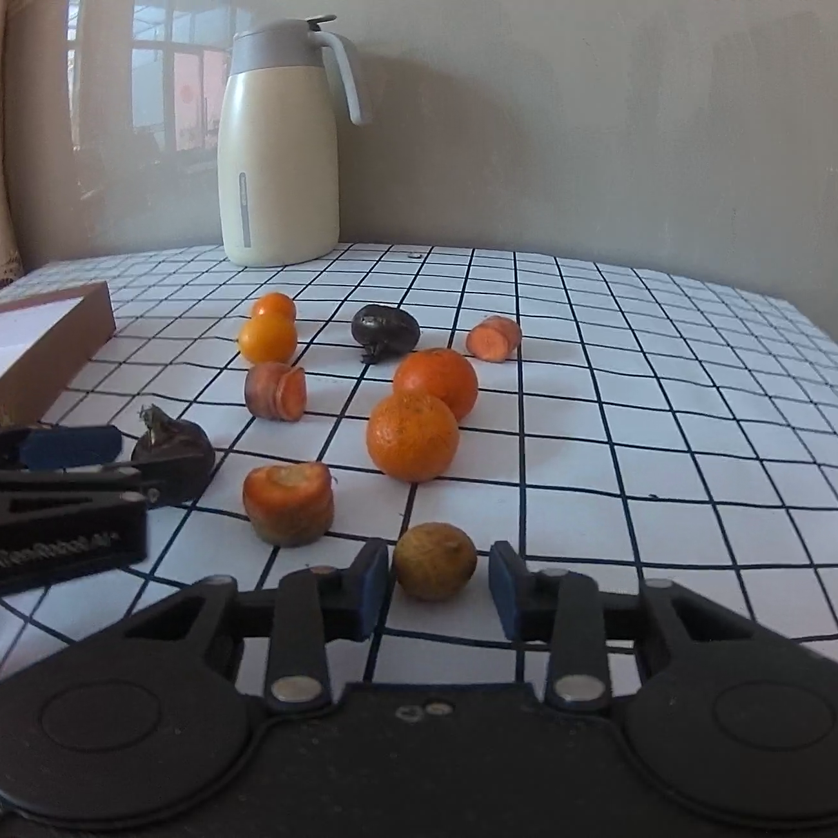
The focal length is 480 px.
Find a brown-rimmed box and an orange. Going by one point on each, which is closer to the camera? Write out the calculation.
Brown-rimmed box: at (58, 330), depth ≈ 25.2 cm
Orange: at (442, 374), depth ≈ 22.9 cm
Comparison: 22.9 < 25.2
Answer: orange
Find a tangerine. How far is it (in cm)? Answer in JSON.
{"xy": [266, 338], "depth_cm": 27.4}
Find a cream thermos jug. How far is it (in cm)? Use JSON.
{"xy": [277, 132], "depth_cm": 37.9}
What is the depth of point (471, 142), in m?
0.474
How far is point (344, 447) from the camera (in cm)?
23.0
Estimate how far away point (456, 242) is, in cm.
54.4
